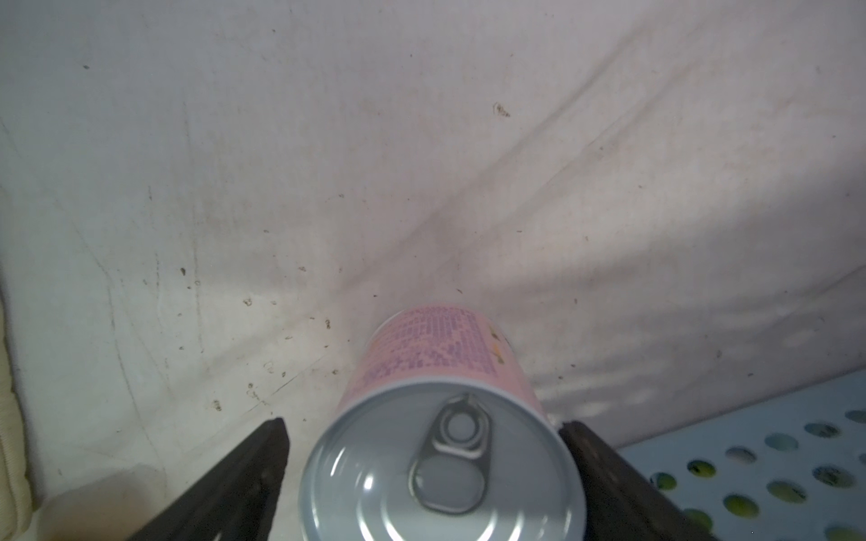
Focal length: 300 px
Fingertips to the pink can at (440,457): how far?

1.7 centimeters from the fingertips.

